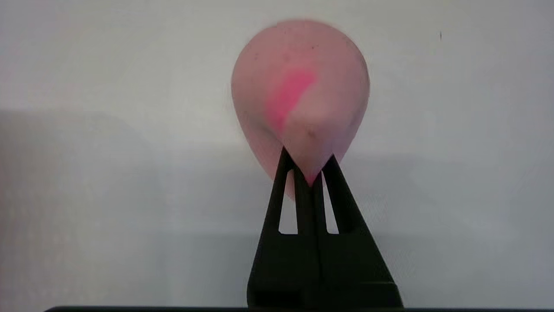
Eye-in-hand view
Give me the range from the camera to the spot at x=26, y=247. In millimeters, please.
148
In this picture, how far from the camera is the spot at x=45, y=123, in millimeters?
150
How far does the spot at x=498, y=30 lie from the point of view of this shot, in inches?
6.3
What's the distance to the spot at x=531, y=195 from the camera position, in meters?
0.159
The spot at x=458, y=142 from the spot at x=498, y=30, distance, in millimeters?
69
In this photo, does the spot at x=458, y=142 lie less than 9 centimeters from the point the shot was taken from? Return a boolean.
false
